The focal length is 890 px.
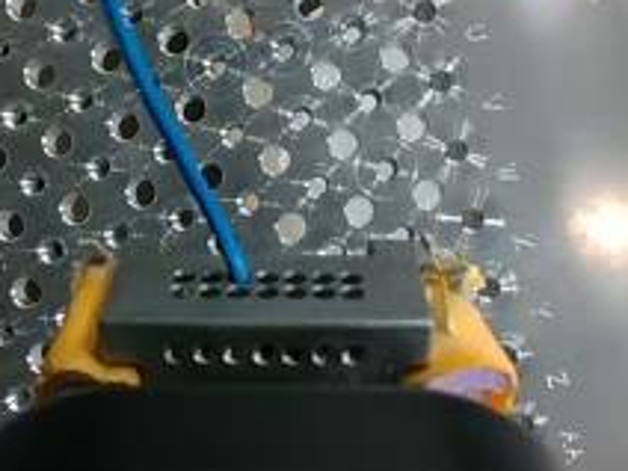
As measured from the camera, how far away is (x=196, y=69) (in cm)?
26.7

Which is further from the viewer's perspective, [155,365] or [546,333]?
[546,333]

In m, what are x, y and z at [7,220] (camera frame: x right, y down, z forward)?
(-0.094, -0.005, 0.270)

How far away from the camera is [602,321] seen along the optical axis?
270mm

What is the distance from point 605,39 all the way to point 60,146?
0.541 ft

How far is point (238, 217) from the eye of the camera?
0.268 m

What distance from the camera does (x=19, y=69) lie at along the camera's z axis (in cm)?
26.6

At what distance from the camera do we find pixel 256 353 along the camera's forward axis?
111 millimetres

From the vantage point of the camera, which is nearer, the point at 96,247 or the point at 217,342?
the point at 217,342

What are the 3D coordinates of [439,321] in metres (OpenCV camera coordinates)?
(0.016, 0.011, 0.117)

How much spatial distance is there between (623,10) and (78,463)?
0.236 metres

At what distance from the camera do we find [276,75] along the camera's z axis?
0.871 feet

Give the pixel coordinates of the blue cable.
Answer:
(149, 99)

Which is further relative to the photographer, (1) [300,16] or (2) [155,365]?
(1) [300,16]

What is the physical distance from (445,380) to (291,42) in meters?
0.172

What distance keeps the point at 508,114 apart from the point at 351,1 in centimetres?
5.7

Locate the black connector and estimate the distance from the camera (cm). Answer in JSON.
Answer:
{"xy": [262, 306], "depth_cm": 11.2}

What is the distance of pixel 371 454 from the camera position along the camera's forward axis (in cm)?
7.9

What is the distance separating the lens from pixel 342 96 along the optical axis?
26.6 cm
